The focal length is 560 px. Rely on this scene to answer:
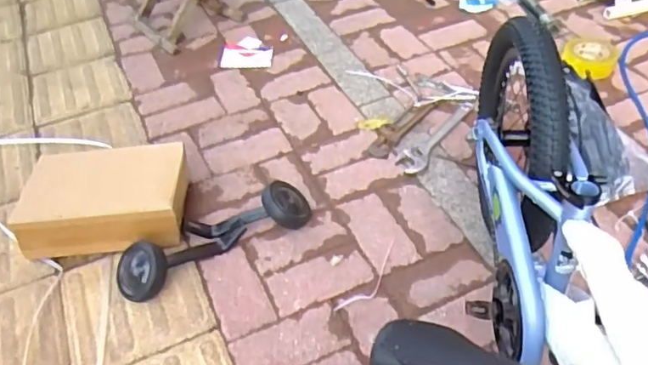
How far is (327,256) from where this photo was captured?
1.10 meters

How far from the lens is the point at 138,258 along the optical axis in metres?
1.05

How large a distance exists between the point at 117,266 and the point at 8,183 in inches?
19.00

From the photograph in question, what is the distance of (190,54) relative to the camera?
5.491ft

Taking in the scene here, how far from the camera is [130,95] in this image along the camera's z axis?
61.83 inches

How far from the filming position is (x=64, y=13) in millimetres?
2025

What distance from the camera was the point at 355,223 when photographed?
1.16 meters

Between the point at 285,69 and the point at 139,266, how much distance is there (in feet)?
2.53

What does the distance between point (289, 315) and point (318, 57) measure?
85.5 centimetres

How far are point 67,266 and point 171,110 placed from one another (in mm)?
523

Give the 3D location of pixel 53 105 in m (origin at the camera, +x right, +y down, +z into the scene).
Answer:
(-0.759, -0.214, 1.559)

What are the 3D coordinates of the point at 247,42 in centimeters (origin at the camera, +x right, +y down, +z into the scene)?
(-23.5, -42.7, 170.7)

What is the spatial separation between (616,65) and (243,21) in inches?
43.88

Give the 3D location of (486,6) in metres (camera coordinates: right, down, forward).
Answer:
(0.518, -0.562, 1.779)

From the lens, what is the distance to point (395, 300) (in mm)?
1023

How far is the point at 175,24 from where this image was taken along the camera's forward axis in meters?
1.78

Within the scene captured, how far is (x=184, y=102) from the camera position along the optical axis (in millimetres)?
1509

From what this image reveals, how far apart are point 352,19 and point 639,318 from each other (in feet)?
4.61

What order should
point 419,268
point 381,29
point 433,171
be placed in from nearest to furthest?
point 419,268, point 433,171, point 381,29

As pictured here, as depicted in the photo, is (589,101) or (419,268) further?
(589,101)

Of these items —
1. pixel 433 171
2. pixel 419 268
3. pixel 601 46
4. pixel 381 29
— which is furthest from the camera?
pixel 381 29

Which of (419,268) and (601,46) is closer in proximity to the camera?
(419,268)

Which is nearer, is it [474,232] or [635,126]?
[474,232]
